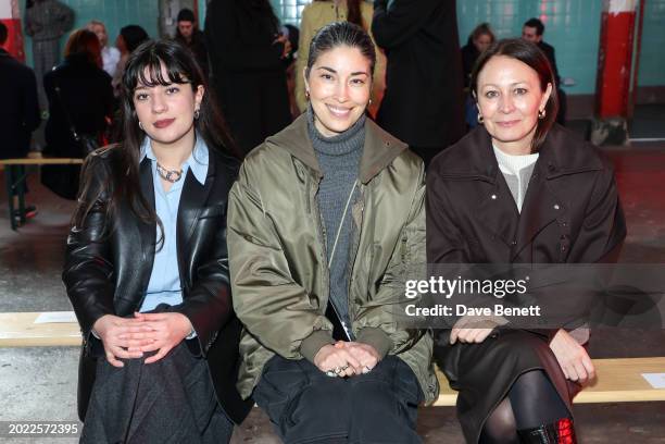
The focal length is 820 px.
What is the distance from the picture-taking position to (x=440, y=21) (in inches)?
168

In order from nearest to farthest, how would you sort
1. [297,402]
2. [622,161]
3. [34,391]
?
[297,402] → [34,391] → [622,161]

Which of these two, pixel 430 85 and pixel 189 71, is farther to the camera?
pixel 430 85

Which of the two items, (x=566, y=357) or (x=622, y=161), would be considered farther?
(x=622, y=161)

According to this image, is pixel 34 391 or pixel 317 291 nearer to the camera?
pixel 317 291

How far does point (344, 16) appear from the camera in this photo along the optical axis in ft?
17.1

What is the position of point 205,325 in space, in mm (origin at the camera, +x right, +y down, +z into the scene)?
(-398, 326, 2590)

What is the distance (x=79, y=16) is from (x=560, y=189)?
10.1 meters

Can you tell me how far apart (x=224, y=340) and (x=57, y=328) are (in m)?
0.82

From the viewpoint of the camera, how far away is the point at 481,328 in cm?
254

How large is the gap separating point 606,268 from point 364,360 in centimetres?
90

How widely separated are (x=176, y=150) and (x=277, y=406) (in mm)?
1000

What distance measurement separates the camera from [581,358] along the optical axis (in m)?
2.53

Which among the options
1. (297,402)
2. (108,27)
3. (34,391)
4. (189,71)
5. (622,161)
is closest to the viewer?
(297,402)

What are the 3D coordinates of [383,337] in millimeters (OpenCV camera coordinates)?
(157, 360, 2561)

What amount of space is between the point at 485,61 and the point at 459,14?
9810mm

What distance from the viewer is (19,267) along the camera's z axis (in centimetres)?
573

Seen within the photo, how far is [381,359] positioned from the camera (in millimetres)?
2529

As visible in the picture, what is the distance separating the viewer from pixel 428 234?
108 inches

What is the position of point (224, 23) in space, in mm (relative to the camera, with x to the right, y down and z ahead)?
(-675, -1238, 5145)

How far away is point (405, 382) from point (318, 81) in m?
1.02

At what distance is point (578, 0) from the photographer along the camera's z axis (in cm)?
1223

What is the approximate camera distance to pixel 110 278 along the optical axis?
9.16ft
